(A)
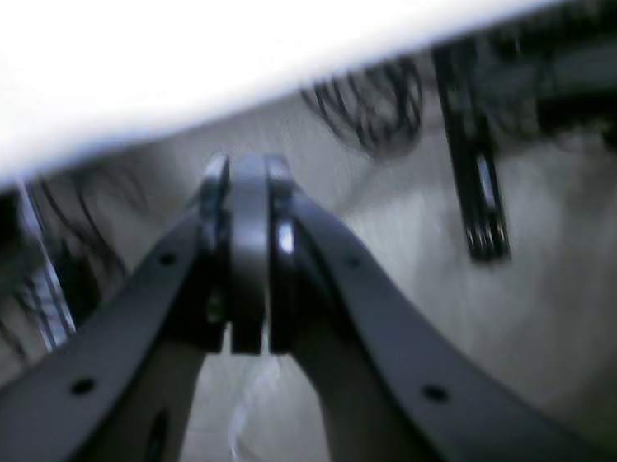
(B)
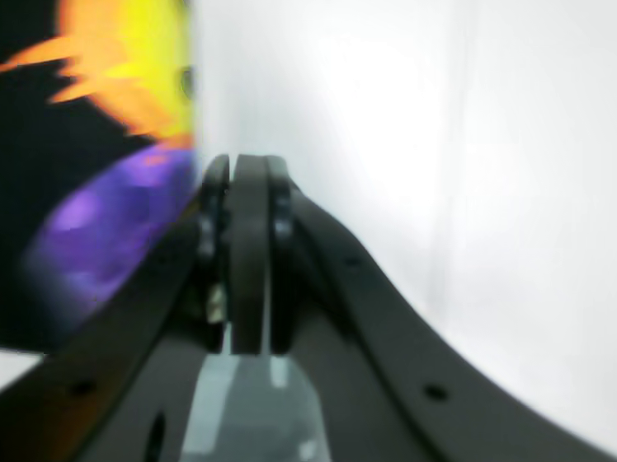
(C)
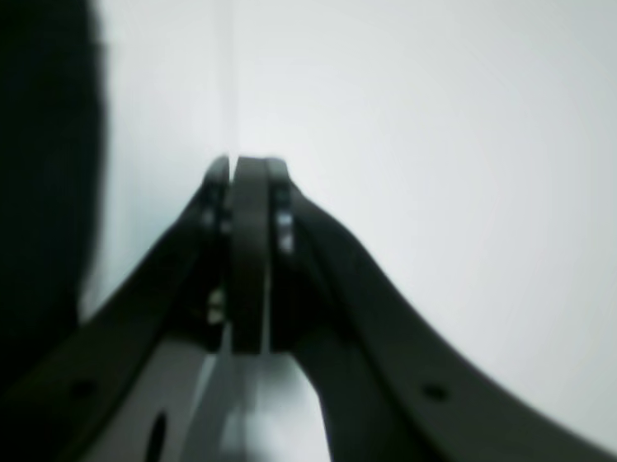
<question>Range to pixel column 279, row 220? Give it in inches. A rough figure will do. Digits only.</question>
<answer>4</answer>
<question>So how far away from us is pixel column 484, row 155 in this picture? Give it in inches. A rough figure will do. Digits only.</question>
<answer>9</answer>
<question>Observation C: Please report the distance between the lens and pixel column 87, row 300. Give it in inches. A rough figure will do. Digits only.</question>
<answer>7</answer>
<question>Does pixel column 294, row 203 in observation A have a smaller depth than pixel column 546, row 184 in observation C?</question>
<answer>yes</answer>
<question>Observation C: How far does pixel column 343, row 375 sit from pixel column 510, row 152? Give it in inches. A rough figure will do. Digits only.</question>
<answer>7</answer>
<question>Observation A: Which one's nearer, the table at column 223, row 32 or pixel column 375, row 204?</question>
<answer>table at column 223, row 32</answer>
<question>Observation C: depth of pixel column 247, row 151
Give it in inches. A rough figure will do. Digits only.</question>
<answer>8</answer>
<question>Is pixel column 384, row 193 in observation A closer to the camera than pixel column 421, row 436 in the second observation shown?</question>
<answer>no</answer>
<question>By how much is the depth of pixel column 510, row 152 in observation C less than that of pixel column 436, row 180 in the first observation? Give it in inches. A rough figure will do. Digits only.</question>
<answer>30</answer>
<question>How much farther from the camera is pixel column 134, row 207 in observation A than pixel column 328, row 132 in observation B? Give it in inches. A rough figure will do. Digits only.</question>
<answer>24</answer>
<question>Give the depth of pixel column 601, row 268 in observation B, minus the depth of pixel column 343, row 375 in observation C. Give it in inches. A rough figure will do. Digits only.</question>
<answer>4</answer>
